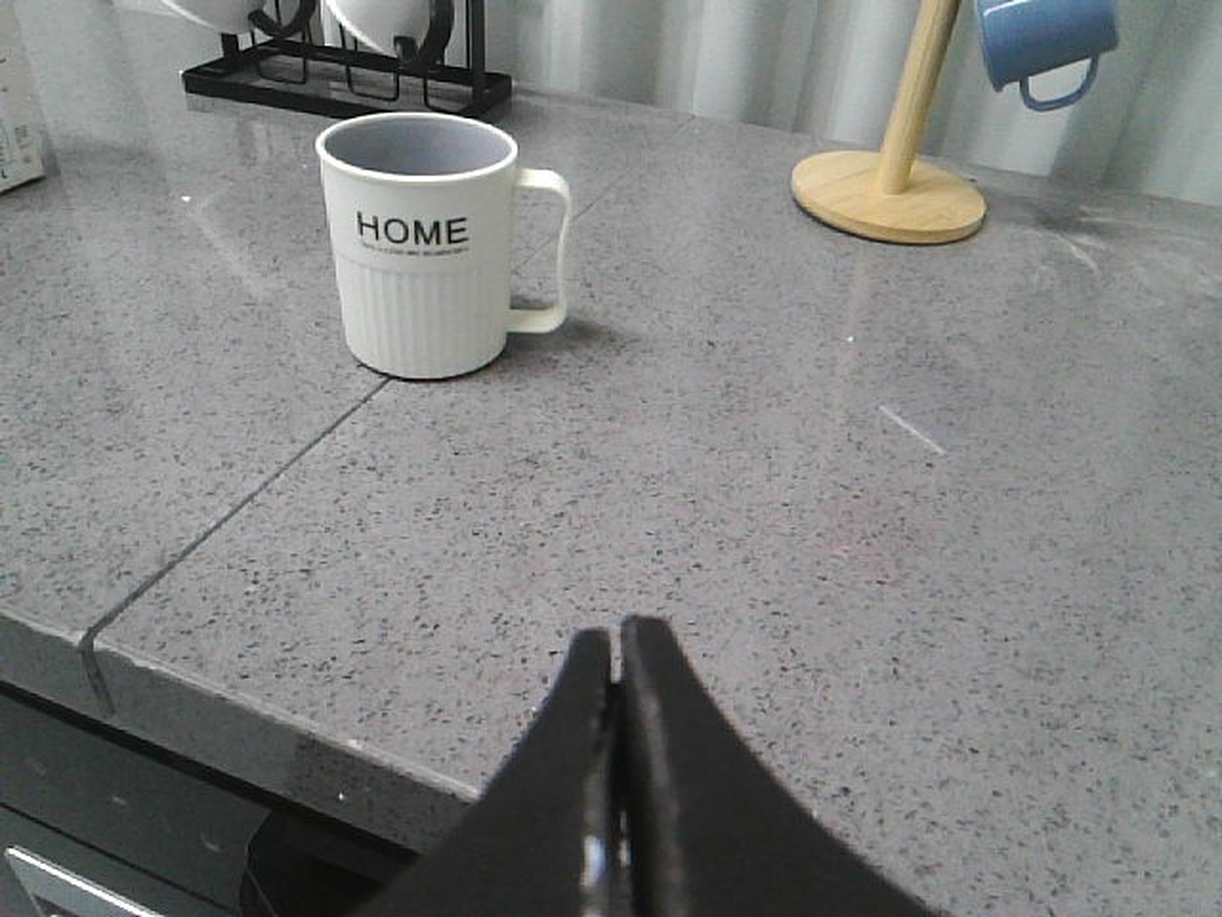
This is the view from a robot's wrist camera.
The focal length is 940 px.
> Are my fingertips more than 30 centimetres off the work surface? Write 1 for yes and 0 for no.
0.
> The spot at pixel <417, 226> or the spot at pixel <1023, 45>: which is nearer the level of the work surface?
The spot at pixel <417, 226>.
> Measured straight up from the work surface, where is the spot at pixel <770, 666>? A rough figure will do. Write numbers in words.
Zero centimetres.
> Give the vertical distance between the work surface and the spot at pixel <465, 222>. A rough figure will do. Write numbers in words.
Eight centimetres.
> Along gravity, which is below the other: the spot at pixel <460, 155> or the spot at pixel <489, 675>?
The spot at pixel <489, 675>.
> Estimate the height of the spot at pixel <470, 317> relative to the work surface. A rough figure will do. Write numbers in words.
Three centimetres.
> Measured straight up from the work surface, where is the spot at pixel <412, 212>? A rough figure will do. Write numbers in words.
Eight centimetres.
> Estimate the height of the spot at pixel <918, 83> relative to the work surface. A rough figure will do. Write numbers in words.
Eight centimetres.
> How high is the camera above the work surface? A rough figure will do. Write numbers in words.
Twenty-three centimetres.
